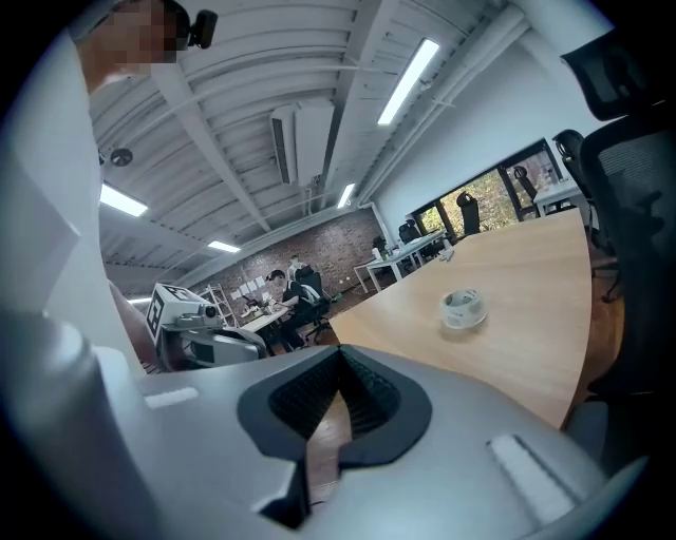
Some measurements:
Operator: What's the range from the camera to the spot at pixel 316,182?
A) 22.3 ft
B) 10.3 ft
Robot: B
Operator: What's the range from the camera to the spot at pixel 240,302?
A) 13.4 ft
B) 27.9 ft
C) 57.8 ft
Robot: A
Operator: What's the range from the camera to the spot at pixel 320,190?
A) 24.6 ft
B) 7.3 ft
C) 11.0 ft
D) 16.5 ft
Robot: C
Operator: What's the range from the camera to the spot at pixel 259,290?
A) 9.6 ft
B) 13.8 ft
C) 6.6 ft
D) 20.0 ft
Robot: B
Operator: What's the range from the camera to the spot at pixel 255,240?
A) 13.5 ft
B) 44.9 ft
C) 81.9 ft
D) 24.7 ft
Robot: A
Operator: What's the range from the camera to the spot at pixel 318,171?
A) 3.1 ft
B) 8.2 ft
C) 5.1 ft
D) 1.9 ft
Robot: B
